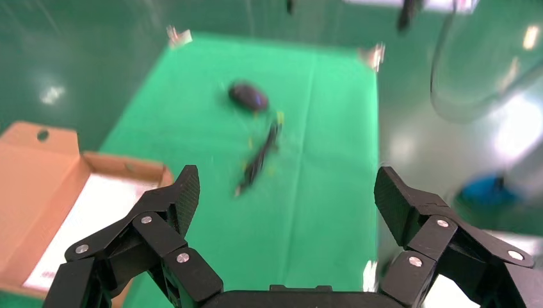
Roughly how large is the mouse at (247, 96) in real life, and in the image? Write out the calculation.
Real size ≈ 10.0 cm
Edges: (230, 87), (267, 106)
Apparent size = √((267 - 230)² + (106 - 87)²) = 42 px
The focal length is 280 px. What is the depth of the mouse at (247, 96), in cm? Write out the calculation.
Distance from the camera = focal length · real size / apparent size = 280 · 10.0 / 42 = 66.7 cm
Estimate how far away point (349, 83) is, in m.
0.680
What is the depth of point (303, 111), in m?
0.632
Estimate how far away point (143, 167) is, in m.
0.521
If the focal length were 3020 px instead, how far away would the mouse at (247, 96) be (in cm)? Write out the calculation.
Distance from the camera = focal length · real size / apparent size = 3020 · 10.0 / 42 = 719.0 cm
